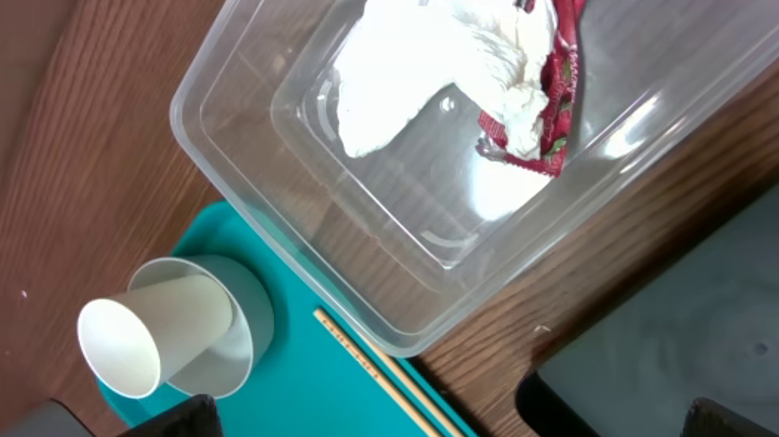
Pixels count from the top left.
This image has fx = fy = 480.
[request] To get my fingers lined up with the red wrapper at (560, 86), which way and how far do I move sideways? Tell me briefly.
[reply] Maybe 5.8 cm to the right.
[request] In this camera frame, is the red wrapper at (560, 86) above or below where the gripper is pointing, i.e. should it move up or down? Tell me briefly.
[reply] The gripper should go up.
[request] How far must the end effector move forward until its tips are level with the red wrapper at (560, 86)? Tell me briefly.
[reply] Roughly 19.6 cm.
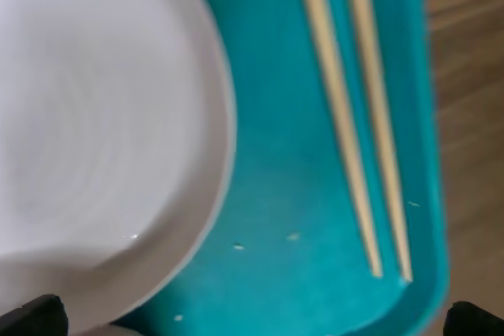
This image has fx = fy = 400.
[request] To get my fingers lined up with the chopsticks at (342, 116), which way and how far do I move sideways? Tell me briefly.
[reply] Maybe 3.8 cm to the right.
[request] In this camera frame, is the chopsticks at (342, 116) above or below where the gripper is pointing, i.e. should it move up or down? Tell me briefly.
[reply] The gripper should go up.
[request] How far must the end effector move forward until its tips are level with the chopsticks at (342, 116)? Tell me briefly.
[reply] Roughly 9.6 cm.
